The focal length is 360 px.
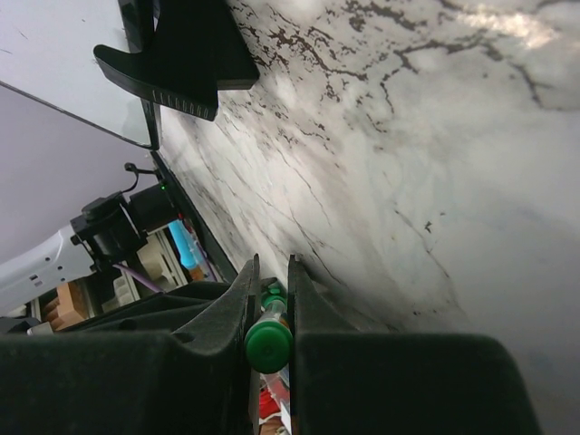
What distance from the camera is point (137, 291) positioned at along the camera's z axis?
2.590 metres

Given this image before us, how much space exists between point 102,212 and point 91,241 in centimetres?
4.2

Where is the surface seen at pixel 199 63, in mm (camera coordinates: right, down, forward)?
(-24, -40, 91)

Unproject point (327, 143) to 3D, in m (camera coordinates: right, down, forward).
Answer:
(0.008, -0.018, 0.083)

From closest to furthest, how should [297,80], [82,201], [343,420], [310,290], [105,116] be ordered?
[343,420]
[297,80]
[310,290]
[105,116]
[82,201]

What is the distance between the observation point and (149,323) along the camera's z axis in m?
0.190

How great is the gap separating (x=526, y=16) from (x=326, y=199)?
65 mm

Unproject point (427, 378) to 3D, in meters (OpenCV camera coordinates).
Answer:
(0.012, 0.014, 0.031)

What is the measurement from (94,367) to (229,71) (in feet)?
0.271

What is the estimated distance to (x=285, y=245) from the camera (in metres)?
0.154

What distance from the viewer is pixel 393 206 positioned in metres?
0.071

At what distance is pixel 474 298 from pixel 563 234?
0.076ft

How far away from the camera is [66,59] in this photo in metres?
0.120

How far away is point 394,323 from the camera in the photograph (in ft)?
0.315

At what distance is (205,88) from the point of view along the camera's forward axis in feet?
0.300

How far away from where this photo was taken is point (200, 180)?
0.935ft

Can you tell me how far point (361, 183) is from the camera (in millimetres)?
78

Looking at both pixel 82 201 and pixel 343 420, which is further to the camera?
pixel 82 201

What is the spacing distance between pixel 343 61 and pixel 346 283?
6.9cm

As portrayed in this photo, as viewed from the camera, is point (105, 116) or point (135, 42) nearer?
point (135, 42)

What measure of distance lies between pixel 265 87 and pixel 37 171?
0.766 meters

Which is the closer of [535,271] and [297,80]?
[535,271]

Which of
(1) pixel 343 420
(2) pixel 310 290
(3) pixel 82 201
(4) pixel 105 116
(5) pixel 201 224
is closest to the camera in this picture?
(1) pixel 343 420
